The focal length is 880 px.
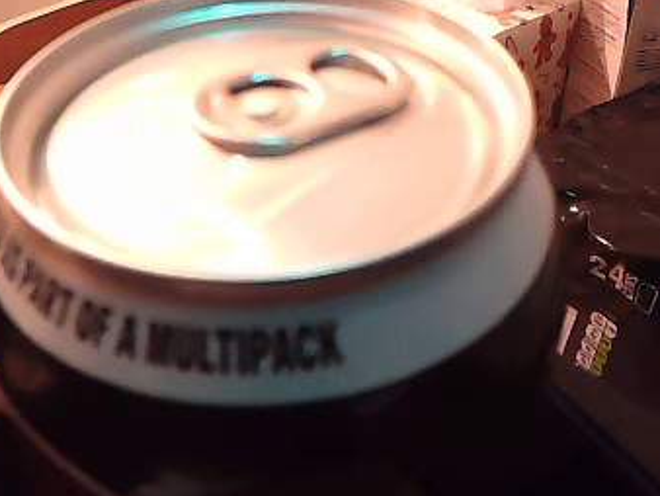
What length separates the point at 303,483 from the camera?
75 millimetres

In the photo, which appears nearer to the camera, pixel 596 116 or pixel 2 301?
pixel 2 301

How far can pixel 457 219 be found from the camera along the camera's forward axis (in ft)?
0.24

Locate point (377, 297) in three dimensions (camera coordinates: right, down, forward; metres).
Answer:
(0.004, 0.004, 0.072)

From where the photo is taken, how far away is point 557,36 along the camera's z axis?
62.0 centimetres

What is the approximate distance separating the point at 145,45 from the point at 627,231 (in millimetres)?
366

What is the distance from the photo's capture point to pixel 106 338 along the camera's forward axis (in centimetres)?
7.1

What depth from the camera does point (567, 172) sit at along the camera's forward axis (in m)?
0.47

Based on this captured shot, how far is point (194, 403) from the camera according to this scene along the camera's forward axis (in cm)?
7.0

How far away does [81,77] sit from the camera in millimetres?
94

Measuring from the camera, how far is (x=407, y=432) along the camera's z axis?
0.08 metres

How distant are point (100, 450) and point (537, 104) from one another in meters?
0.61

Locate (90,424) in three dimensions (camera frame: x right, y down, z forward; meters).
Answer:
(-0.020, 0.015, 0.074)

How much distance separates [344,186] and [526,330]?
2.1cm

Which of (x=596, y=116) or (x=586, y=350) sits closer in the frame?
(x=586, y=350)

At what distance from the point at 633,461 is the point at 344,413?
4.0cm

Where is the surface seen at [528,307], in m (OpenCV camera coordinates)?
(0.018, 0.005, 0.082)

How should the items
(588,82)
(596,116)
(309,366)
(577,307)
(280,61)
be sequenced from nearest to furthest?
(309,366)
(280,61)
(577,307)
(596,116)
(588,82)

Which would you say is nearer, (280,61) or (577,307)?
(280,61)

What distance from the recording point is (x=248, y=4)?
0.10 metres

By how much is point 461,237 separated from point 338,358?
0.59 inches

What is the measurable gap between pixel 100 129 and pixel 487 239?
39 millimetres

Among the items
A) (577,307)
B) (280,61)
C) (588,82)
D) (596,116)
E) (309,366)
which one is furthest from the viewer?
(588,82)
